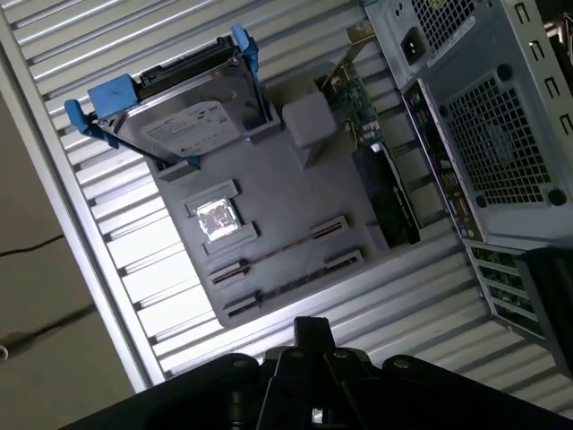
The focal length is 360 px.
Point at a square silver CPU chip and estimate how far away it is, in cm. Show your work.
Location: (218, 217)
Edge pixels: (209, 202), (226, 236)
Span in the image = √((226 - 209)² + (236 - 202)²) = 38 px
Actual span ≈ 3.7 cm
Depth = focal length × actual span / span in the image = 360 × 3.7 / 38 = 35.1 cm
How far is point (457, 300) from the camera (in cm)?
36.8
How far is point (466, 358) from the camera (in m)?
0.369
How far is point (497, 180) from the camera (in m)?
0.259
